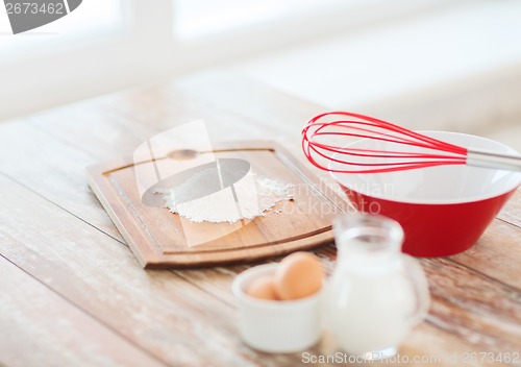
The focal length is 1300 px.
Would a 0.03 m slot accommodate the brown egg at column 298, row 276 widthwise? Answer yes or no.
No.
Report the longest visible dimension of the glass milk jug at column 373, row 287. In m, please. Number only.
0.14
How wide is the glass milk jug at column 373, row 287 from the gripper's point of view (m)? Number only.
0.09
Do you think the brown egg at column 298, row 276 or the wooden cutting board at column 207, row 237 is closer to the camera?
brown egg
